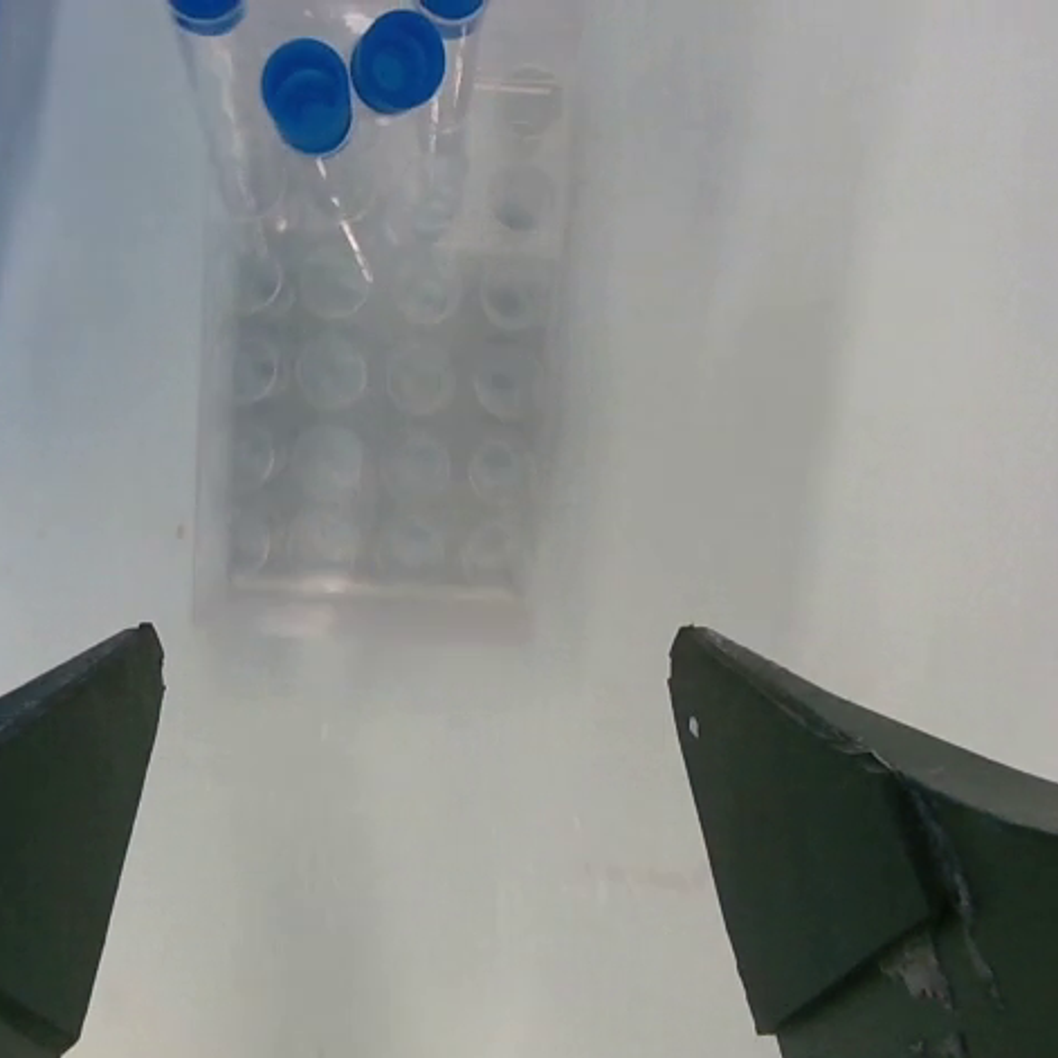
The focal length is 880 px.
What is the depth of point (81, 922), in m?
0.114
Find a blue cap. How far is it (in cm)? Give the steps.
Pixel: (304, 79)
Opposite edges: (263, 97), (349, 97)
Apparent size = 349 - 263 = 86 px
True size ≈ 1.4 cm
Depth = focal length · true size / apparent size = 880 · 1.4 / 86 = 14.3 cm
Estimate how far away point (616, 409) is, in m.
0.221
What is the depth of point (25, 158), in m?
0.216
